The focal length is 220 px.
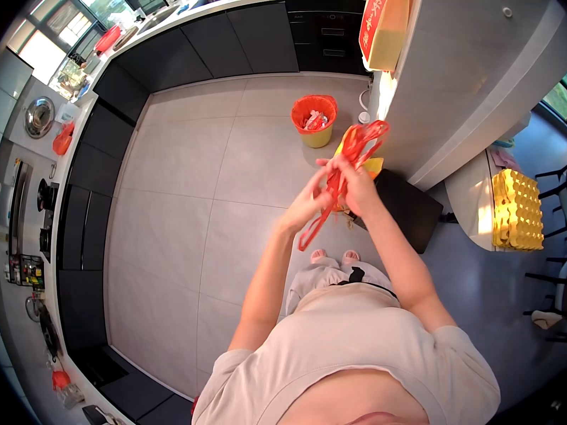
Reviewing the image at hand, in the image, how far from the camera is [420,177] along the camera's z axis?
1.00 meters

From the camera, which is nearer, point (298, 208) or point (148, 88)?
point (298, 208)

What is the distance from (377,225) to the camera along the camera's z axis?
365mm

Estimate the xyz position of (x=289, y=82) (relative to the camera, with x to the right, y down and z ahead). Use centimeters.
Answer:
(3.3, -112.5, 163.9)

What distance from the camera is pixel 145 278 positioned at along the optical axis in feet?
5.11

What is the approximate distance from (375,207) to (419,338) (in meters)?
0.23

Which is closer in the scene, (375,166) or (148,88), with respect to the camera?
(375,166)

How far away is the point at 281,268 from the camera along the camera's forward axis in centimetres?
43.0

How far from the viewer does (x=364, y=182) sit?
34.8 centimetres

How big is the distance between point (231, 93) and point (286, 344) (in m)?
2.07

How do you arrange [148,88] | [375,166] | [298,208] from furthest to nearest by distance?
[148,88], [375,166], [298,208]

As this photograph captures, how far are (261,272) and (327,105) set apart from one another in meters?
1.17

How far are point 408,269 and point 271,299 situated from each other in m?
0.26

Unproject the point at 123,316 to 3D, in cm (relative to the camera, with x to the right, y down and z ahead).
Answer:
(-151.7, 96.9, 145.7)

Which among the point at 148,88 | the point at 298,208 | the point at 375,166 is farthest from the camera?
the point at 148,88

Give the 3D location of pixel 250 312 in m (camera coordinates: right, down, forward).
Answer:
(-0.066, 0.192, 0.386)

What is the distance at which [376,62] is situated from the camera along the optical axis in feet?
1.55

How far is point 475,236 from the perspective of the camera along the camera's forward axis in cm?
68.9

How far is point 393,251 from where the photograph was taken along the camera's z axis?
34.3 centimetres

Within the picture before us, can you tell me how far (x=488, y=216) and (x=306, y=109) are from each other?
1239 millimetres

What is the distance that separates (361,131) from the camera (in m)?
0.34

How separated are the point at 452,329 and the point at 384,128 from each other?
35.3 centimetres
